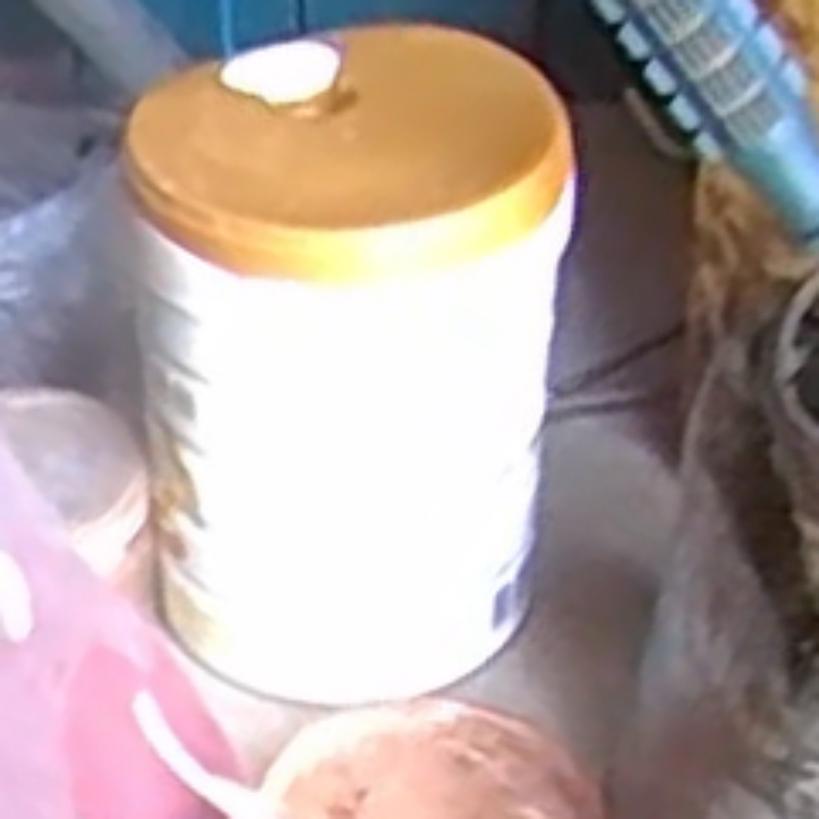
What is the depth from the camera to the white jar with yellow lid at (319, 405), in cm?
65.3
